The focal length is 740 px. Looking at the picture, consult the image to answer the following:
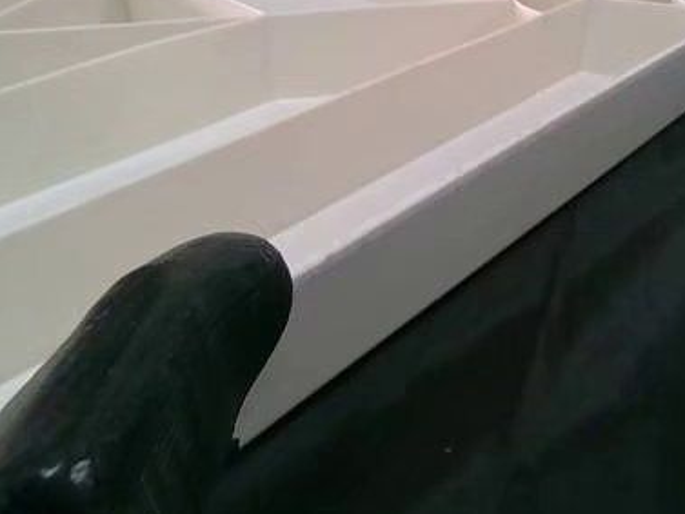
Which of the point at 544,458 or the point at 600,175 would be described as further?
the point at 600,175

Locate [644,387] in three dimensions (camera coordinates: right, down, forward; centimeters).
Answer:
(6.2, 2.7, 14.8)

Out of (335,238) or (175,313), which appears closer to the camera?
(175,313)

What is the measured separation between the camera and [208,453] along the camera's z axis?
0.078 m

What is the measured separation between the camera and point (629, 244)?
0.623ft

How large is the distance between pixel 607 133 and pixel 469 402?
0.315 ft

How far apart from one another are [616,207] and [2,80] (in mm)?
186

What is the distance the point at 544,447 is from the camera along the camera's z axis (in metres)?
0.139

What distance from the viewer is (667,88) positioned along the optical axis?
223mm

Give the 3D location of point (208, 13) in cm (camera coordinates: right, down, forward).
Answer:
(-4.7, -8.5, 25.7)

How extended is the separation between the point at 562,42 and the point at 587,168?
81mm

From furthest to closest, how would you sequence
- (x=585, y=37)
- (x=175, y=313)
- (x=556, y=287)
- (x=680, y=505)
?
(x=585, y=37) → (x=556, y=287) → (x=680, y=505) → (x=175, y=313)

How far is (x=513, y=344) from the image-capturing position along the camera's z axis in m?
0.162

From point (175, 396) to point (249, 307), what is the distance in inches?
0.80

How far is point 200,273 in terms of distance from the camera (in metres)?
0.086

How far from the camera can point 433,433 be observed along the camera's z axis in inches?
5.65

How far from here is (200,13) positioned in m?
0.259

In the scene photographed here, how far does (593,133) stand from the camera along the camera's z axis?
0.633ft

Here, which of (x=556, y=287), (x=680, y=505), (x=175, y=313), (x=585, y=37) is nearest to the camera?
(x=175, y=313)

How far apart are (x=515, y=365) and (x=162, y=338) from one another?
100 mm

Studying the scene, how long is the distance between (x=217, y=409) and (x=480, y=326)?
0.098 metres

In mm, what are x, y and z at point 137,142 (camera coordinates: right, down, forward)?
(-58, -33, 216)
